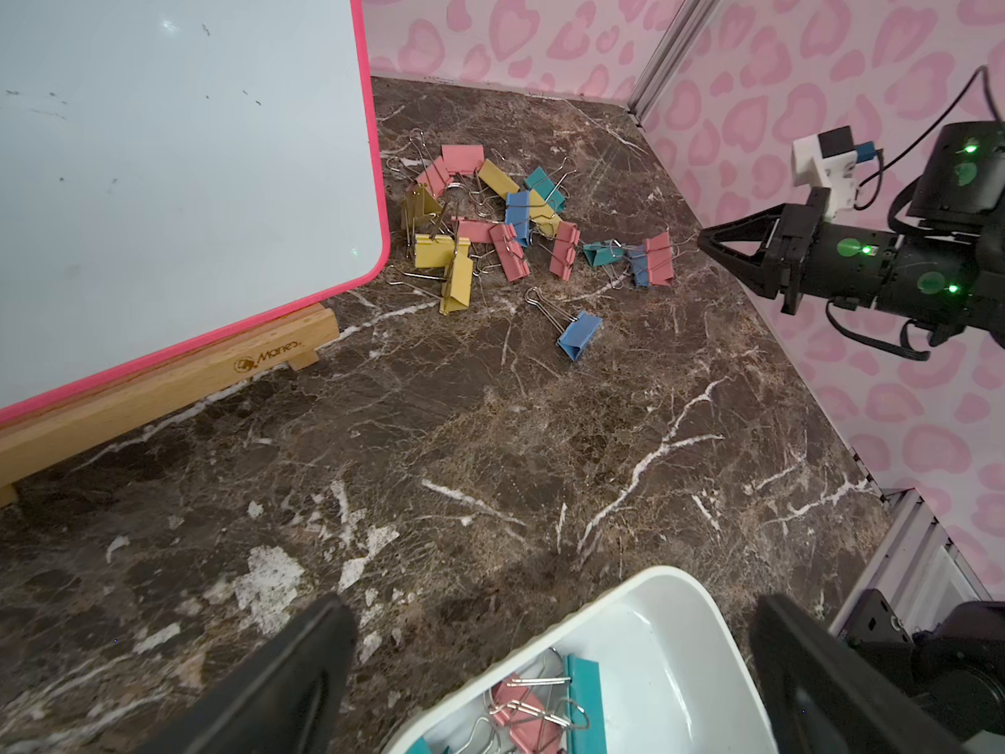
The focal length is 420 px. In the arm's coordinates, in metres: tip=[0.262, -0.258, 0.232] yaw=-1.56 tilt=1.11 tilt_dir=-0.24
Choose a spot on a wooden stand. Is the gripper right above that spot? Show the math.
Wooden stand: pixel (309, 325)
Spot straight below the gripper: (401, 651)
Offset right in the picture ≈ -0.094 m
Offset up in the picture ≈ 0.156 m
Picture right, in the arm's axes = (cos(yaw), sin(yaw)) = (cos(-1.56), sin(-1.56)) = (0.011, -1.000)
Picture up, in the arm's axes = (-sin(yaw), cos(yaw)) = (1.000, 0.011)
Move = offset right * picture right + offset up * picture up = -0.094 * (0.011, -1.000) + 0.156 * (1.000, 0.011) = (0.155, 0.096) m
Goal = tip + move = (0.262, -0.258) + (0.155, 0.096) = (0.417, -0.162) m
Distance to move = sqrt(0.155^2 + 0.096^2) = 0.182 m
Lined up (within 0.02 m)? 0.182 >= 0.02, so no
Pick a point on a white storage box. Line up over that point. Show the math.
White storage box: pixel (681, 700)
Spot straight below the gripper: (401, 651)
Offset right in the picture ≈ 0.209 m
Offset up in the picture ≈ -0.028 m
Picture right, in the arm's axes = (cos(yaw), sin(yaw)) = (cos(-1.56), sin(-1.56)) = (0.011, -1.000)
Picture up, in the arm's axes = (-sin(yaw), cos(yaw)) = (1.000, 0.011)
Move = offset right * picture right + offset up * picture up = 0.209 * (0.011, -1.000) + (-0.028) * (1.000, 0.011) = (-0.026, -0.209) m
Goal = tip + move = (0.262, -0.258) + (-0.026, -0.209) = (0.236, -0.467) m
Distance to move = sqrt((-0.026)^2 + (-0.209)^2) = 0.211 m
Lined up before moving (within 0.02 m)? 0.211 >= 0.02, so no
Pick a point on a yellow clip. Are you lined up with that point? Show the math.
Yellow clip: pixel (493, 176)
Spot straight below the gripper: (401, 651)
Offset right in the picture ≈ 0.014 m
Offset up in the picture ≈ 0.411 m
Picture right, in the arm's axes = (cos(yaw), sin(yaw)) = (cos(-1.56), sin(-1.56)) = (0.011, -1.000)
Picture up, in the arm's axes = (-sin(yaw), cos(yaw)) = (1.000, 0.011)
Move = offset right * picture right + offset up * picture up = 0.014 * (0.011, -1.000) + 0.411 * (1.000, 0.011) = (0.411, -0.009) m
Goal = tip + move = (0.262, -0.258) + (0.411, -0.009) = (0.673, -0.267) m
Distance to move = sqrt(0.411^2 + (-0.009)^2) = 0.411 m
Lined up (within 0.02 m)? 0.411 >= 0.02, so no
